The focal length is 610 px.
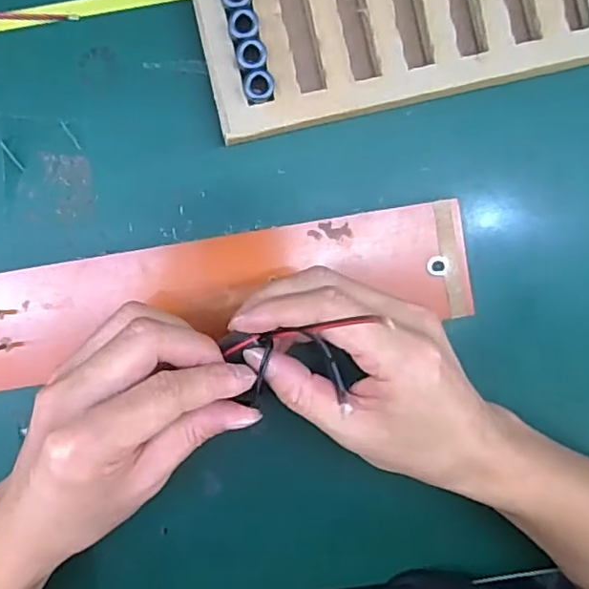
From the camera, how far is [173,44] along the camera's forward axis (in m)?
0.360

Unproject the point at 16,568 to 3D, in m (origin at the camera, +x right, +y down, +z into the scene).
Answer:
(-0.138, 0.133, 0.283)

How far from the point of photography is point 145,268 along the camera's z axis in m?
0.360

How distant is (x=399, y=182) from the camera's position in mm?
382

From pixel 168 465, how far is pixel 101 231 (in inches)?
6.07

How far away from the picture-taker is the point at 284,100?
349 mm

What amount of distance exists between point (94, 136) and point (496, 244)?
25.8 centimetres

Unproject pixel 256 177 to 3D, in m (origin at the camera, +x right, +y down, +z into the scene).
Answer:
(-0.027, -0.073, 0.372)

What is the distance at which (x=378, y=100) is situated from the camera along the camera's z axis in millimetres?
356

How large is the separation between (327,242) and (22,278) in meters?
0.186

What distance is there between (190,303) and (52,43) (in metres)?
0.180

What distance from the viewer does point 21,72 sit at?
34.8cm

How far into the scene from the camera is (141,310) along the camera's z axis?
0.946ft

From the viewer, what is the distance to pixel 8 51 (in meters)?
0.346

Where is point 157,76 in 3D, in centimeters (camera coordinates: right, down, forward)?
(-8.7, -13.5, 36.1)

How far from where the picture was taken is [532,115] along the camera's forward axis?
0.382 m

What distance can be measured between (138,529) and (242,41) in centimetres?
30.3
